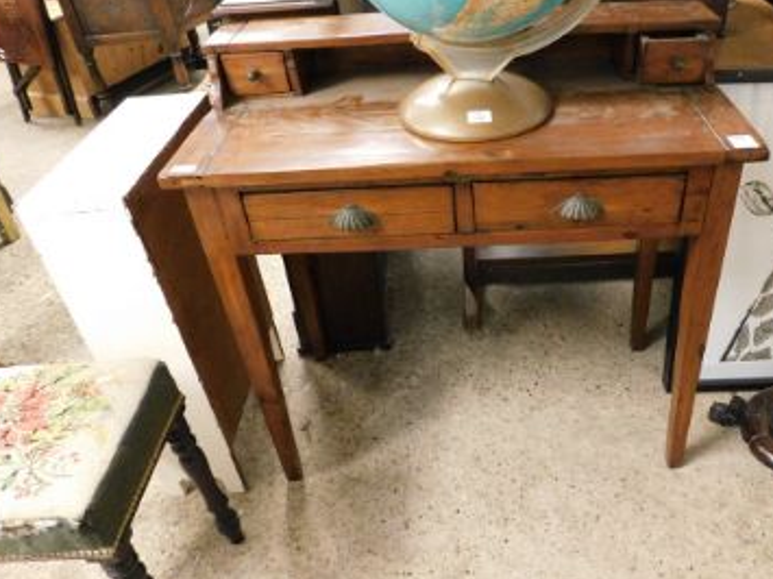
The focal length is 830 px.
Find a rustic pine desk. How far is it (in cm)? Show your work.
Position in the image: (447, 186)
Opposite edges: (160, 177), (734, 194)
Size in the image = sqrt((734 - 160)^2 + (194 - 177)^2) = 574 px
Physical size: about 90.2 cm
Distance = focal length * physical size / size in the image = 830 * 90.2 / 574 = 130.4 cm
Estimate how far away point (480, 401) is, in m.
1.876
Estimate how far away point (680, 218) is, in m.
1.327
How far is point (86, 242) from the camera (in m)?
1.397
